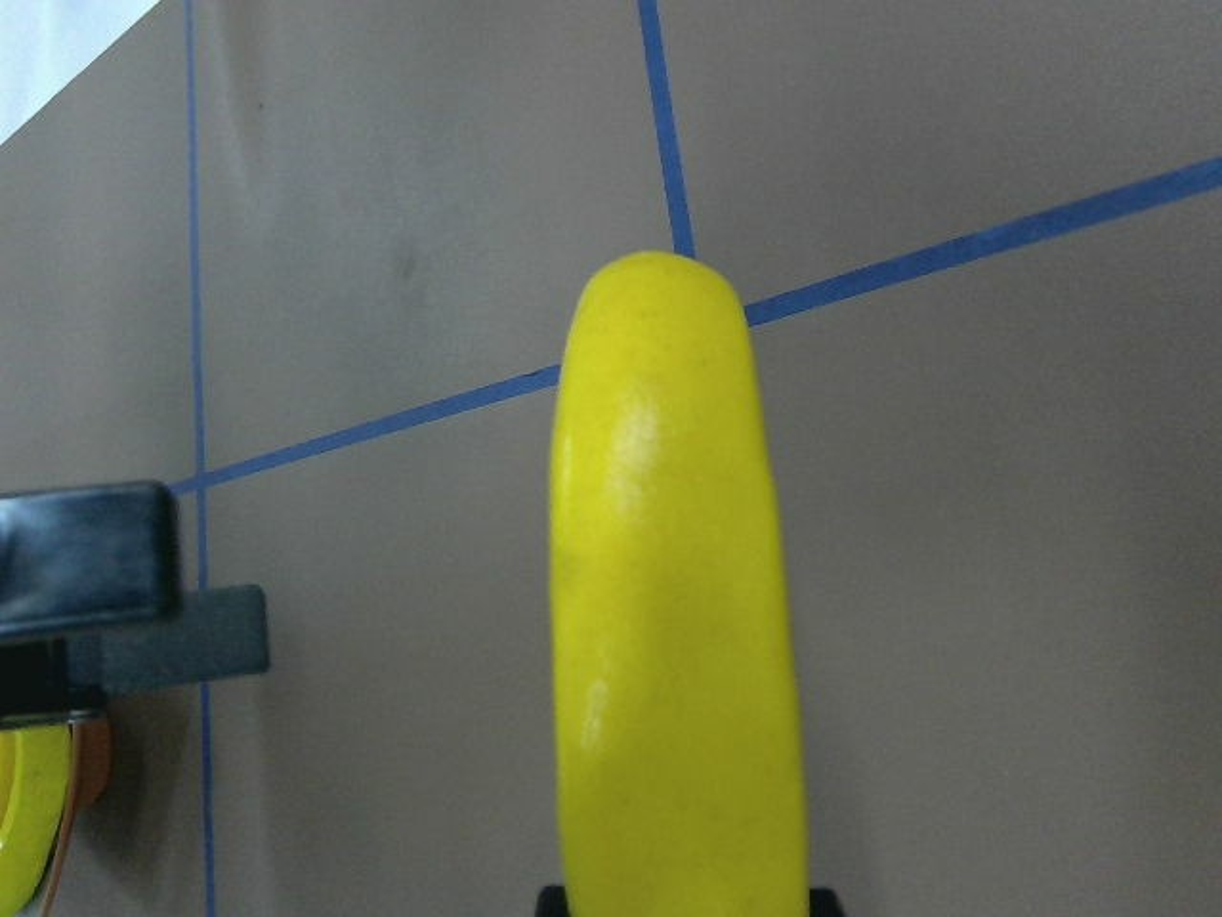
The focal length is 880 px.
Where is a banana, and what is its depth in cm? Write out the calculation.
Location: (673, 650)
Edges: (552, 590), (783, 582)
Span in pixels = √((783 − 552)² + (590 − 582)²) = 231 px
Actual span ≈ 3.1 cm
Distance = focal length × actual span / span in pixels = 880 × 3.1 / 231 = 11.8 cm
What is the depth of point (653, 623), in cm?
11.0
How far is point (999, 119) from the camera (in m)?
0.32
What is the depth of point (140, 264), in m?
0.69
